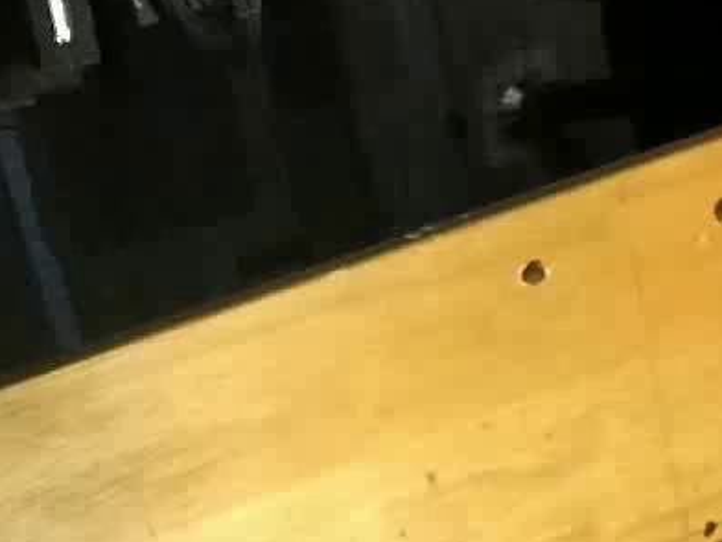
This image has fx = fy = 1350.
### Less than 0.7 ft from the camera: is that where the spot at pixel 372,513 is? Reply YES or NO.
NO.

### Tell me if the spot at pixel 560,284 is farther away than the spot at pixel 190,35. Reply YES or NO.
NO.

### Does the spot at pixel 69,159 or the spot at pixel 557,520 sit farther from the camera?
spot at pixel 69,159

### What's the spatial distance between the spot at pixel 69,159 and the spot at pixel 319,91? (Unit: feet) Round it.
1

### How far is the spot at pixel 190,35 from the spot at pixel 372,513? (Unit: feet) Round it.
3

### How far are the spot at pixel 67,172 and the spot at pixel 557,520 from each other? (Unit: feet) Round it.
3

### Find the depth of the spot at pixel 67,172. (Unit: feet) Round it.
4

